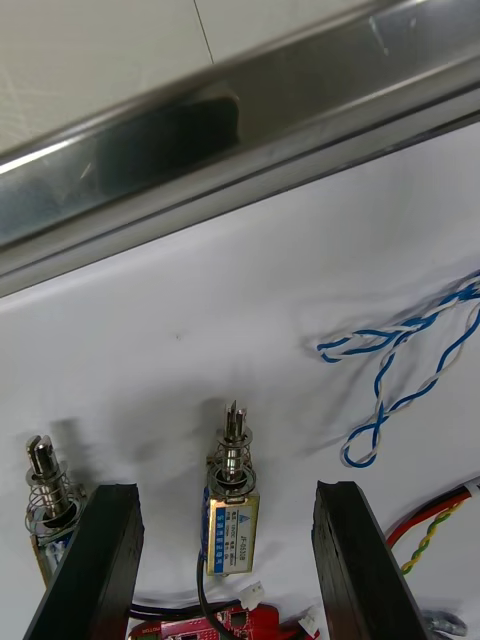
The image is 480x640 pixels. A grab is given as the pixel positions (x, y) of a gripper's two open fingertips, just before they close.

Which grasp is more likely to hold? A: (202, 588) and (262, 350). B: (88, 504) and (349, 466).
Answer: A

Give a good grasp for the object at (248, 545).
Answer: [[165, 490], [290, 479]]

